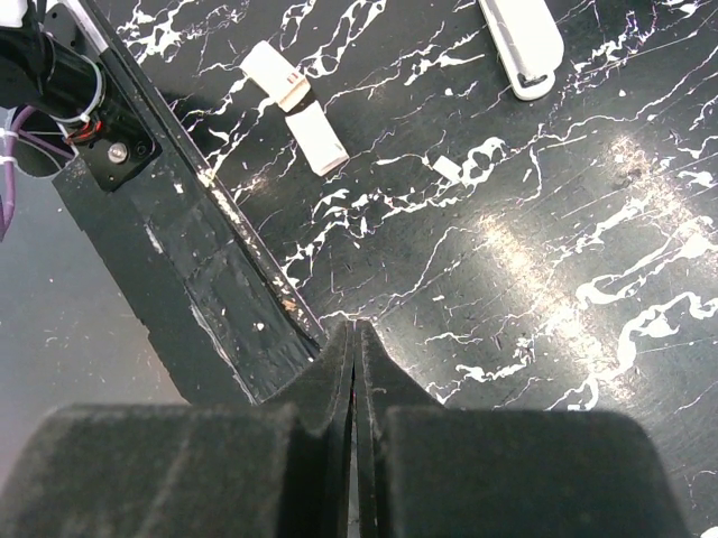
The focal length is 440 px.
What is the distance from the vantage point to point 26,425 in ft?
1.38

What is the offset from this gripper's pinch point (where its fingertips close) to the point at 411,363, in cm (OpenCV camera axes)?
(4.2, 5.0, 19.3)

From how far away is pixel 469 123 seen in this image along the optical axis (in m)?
0.34

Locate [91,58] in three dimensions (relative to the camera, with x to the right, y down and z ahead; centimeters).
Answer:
(-25.6, -20.5, 41.6)

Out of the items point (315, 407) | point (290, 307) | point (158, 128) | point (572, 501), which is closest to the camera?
point (572, 501)

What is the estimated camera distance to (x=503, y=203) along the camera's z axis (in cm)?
33.4

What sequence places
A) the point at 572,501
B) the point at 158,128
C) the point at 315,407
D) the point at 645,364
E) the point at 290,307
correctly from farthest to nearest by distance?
1. the point at 158,128
2. the point at 290,307
3. the point at 645,364
4. the point at 315,407
5. the point at 572,501

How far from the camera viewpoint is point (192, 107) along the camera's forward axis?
1.310ft

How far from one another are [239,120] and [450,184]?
194mm

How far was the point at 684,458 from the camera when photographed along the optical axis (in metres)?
0.30

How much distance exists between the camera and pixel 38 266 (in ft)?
1.40

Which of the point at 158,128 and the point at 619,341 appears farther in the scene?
the point at 158,128

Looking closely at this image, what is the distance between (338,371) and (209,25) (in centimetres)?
41.4

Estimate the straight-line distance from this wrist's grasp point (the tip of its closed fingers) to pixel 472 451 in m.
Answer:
0.12

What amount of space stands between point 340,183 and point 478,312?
15.1cm

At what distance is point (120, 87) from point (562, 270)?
42.6 centimetres

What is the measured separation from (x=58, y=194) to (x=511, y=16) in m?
0.43

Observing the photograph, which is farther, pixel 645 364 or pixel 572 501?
pixel 645 364

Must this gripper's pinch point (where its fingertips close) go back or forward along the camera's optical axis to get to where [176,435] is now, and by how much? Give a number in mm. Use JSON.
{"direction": "back", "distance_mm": 116}

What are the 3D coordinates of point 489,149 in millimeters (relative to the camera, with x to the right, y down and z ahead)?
(101, -96, 339)

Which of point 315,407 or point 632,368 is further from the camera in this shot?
point 632,368

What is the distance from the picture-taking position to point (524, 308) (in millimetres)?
326

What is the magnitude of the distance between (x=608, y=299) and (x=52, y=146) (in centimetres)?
52.1

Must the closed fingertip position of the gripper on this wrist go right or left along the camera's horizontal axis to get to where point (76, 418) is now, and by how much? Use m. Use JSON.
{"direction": "left", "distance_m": 0.020}

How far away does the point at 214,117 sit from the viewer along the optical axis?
15.48 inches

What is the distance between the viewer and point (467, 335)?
33.4cm

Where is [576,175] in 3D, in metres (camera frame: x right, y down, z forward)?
(0.161, -0.073, 0.324)
